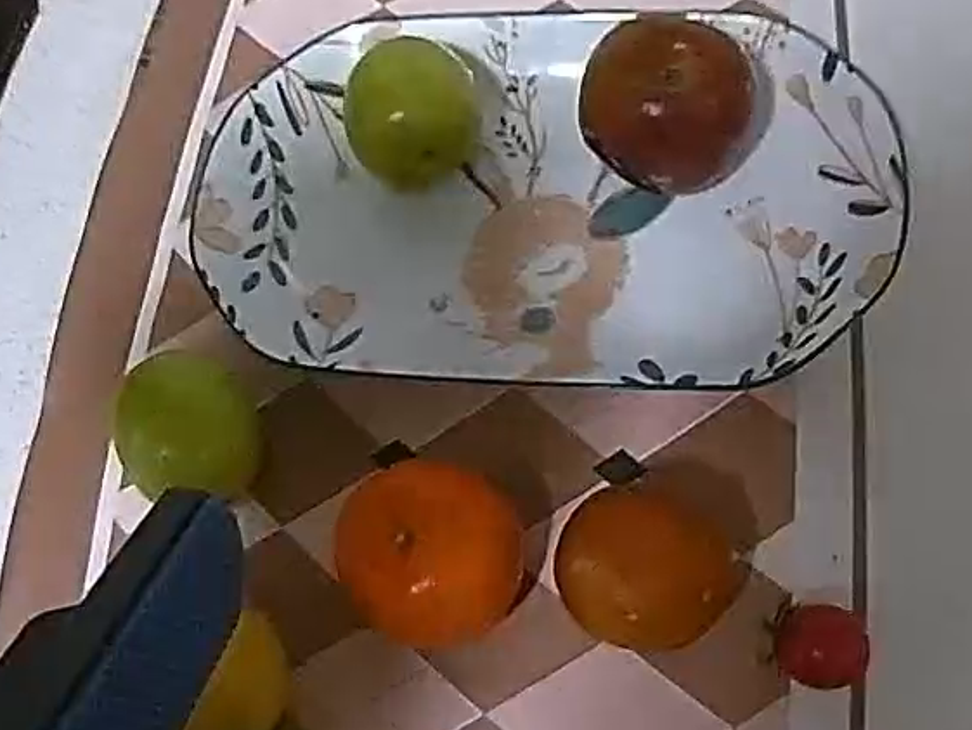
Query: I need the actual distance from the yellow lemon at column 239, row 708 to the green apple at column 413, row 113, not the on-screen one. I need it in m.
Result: 0.219m
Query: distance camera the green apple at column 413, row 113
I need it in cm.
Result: 39.1cm
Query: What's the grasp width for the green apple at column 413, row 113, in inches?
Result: 2.1in
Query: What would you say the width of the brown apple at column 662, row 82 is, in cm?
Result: 6.3cm
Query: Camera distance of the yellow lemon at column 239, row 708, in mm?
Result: 303mm
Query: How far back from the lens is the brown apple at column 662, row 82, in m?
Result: 0.370m
